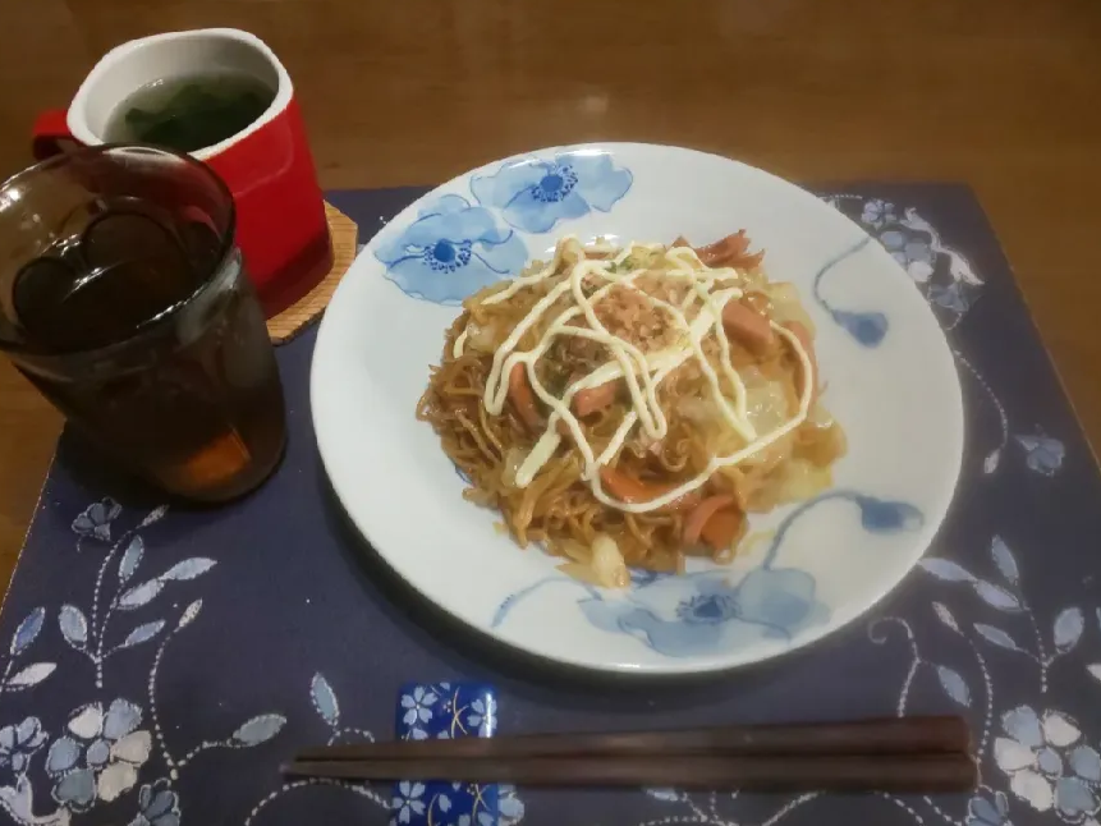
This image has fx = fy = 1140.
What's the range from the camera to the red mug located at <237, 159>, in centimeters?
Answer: About 41.0 cm.
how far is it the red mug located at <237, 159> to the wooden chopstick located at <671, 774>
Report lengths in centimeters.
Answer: About 25.8 cm apart.
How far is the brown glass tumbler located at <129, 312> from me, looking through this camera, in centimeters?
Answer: I'd say 38.0 cm.
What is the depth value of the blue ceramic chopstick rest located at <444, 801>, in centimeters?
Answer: Approximately 35.1 cm.
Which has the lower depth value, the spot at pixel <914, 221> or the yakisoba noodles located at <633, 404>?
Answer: Pretty sure it's the yakisoba noodles located at <633, 404>.
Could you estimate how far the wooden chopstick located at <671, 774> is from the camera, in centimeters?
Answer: It's 34.7 cm away.
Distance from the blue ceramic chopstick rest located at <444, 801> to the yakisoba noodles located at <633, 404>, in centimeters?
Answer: About 14.8 cm, straight-line.
